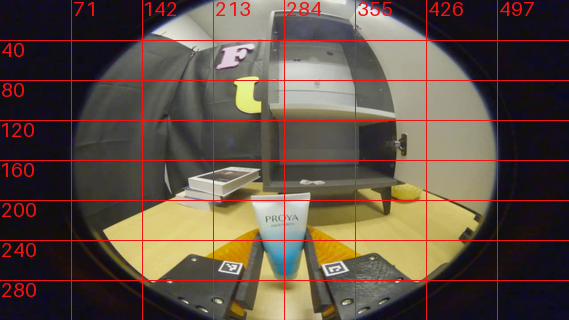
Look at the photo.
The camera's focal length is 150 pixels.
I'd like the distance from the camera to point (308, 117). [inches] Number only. 15.8
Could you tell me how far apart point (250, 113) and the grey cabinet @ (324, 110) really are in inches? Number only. 24.6
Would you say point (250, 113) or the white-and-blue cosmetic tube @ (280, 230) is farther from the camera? point (250, 113)
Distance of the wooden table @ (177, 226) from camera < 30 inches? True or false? true
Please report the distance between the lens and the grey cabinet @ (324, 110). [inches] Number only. 12.1
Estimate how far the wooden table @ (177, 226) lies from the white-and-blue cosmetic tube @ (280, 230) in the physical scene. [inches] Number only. 16.2
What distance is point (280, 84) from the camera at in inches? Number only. 22.0
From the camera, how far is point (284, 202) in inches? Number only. 4.5
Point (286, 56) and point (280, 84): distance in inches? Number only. 8.4
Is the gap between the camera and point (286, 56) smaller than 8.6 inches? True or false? false
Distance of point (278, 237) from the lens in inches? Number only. 4.3
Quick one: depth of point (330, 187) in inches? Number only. 12.3
